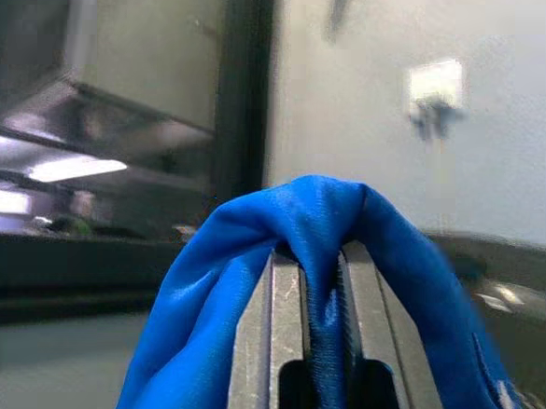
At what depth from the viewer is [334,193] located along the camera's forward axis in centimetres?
9.8

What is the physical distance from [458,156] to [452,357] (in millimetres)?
486

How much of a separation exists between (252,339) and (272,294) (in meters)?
0.011

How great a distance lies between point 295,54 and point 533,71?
49.3cm

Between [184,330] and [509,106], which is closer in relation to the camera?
[184,330]

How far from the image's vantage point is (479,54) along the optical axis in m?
0.509

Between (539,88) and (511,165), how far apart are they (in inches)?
3.85

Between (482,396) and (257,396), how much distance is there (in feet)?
0.212

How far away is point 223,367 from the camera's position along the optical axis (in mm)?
84

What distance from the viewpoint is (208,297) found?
0.365 feet

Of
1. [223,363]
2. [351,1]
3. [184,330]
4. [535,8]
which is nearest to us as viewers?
[223,363]

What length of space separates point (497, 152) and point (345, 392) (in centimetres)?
50.7

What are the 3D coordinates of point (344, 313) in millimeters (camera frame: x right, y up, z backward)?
(15, -23, -79)

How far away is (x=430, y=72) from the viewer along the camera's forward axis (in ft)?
1.832

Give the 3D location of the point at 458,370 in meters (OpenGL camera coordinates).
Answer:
(0.047, -0.042, -0.095)

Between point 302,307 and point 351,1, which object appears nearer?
point 302,307

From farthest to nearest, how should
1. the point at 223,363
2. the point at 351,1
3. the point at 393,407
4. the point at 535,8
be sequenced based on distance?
1. the point at 351,1
2. the point at 535,8
3. the point at 223,363
4. the point at 393,407

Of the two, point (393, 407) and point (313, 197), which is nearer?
point (393, 407)

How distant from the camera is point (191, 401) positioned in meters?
0.082

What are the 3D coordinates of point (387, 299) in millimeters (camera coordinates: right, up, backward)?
(24, -20, -79)

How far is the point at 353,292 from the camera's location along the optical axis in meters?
0.078

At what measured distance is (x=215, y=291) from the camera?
109mm

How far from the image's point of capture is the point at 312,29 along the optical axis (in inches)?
31.15
